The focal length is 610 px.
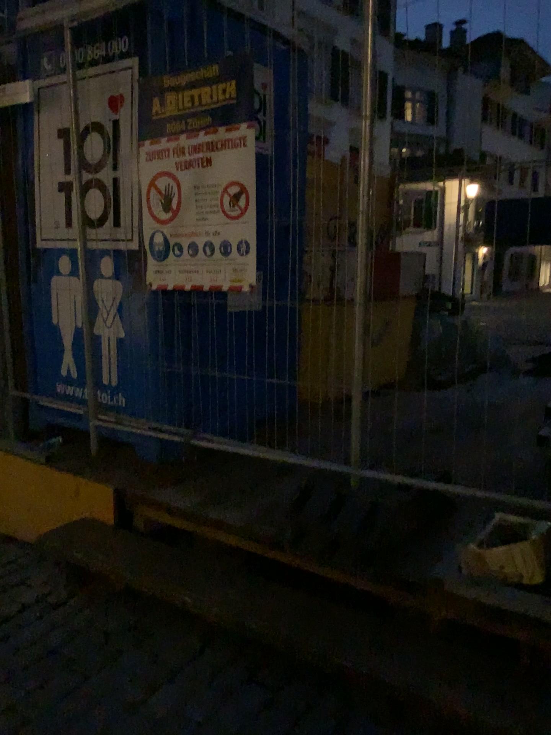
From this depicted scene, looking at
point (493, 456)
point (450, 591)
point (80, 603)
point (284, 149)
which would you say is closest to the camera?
point (450, 591)

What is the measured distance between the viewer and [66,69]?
9.76ft

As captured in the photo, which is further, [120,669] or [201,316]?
[201,316]

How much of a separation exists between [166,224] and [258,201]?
2.97 ft

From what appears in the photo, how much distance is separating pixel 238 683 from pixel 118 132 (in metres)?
2.34

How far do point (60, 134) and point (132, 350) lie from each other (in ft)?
3.79

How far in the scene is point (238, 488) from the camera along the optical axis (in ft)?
9.04

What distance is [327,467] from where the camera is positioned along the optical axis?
2.21 metres

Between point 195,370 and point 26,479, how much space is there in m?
1.30

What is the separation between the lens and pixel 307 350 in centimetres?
224

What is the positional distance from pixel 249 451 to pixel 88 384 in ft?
3.92

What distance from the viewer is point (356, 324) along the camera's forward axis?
6.88 ft

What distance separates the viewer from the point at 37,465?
3195mm

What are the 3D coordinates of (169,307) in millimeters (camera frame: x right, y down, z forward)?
(-471, -234, 2742)

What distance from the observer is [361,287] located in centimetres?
209

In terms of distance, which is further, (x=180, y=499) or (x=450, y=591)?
(x=180, y=499)

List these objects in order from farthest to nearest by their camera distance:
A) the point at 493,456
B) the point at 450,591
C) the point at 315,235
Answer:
the point at 493,456 > the point at 315,235 > the point at 450,591

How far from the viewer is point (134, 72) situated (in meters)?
2.65

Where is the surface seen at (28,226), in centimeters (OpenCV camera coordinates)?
(-135, -73, 337)

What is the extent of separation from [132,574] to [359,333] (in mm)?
1302

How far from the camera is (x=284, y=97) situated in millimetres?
3189

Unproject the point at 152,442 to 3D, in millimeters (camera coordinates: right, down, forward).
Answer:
(-593, 401, 2963)

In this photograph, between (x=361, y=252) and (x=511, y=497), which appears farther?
(x=511, y=497)
